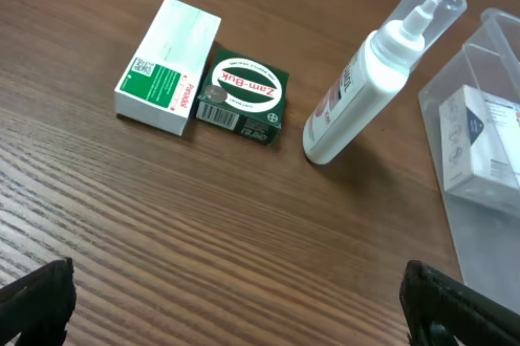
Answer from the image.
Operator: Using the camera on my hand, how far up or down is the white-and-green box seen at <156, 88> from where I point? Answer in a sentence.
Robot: Move 1.2 centimetres up.
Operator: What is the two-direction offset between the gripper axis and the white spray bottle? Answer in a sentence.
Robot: Correction is 8.1 centimetres to the right and 2.8 centimetres up.
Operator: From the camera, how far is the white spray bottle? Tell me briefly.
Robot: Roughly 19.9 centimetres.
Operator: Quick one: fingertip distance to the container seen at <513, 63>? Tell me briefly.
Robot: 28.3 centimetres, roughly.
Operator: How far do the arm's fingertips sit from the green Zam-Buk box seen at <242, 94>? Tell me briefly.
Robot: Estimated at 18.0 centimetres.
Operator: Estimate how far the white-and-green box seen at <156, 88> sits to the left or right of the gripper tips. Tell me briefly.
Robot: Best guess: 5.6 centimetres to the left.
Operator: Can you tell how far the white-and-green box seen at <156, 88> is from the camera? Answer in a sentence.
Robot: It's roughly 23.3 centimetres from the lens.
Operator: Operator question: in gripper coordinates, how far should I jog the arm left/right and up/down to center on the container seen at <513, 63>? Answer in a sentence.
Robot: In the gripper's own frame, pointing the fingers straight at the container seen at <513, 63> calls for a shift of 20.8 centimetres to the right and 2.4 centimetres up.
